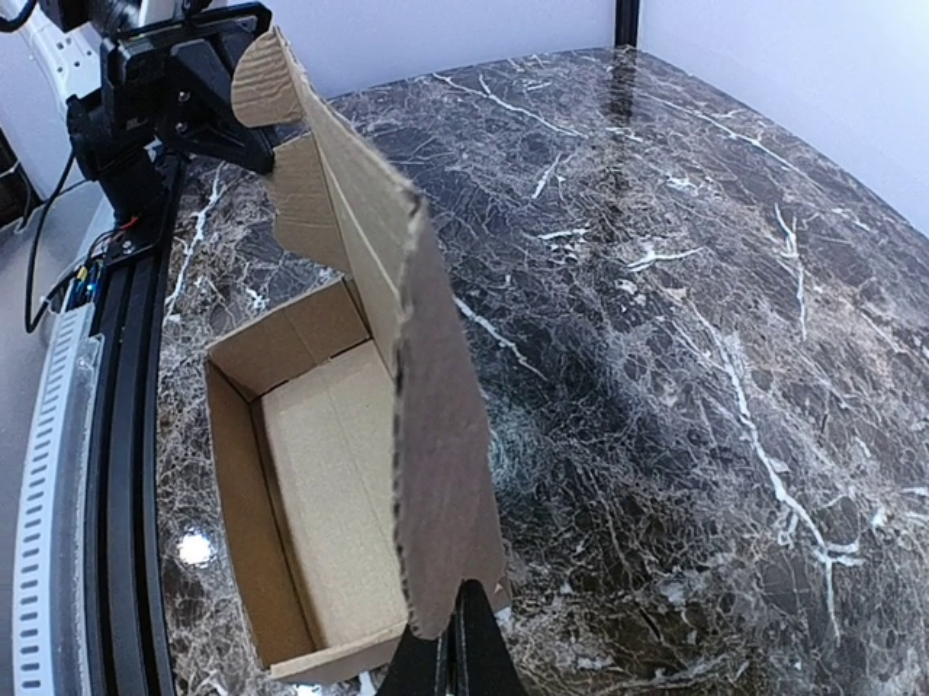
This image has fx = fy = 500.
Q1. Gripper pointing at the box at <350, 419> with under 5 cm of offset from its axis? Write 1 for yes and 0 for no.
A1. 0

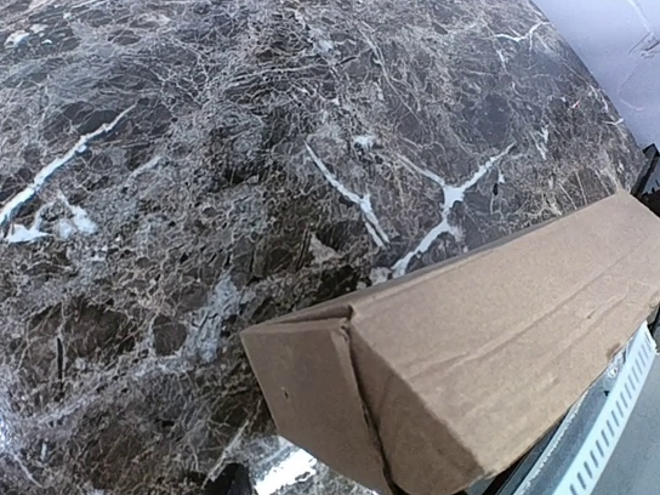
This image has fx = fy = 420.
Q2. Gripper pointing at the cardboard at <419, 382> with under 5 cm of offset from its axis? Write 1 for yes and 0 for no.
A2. 1

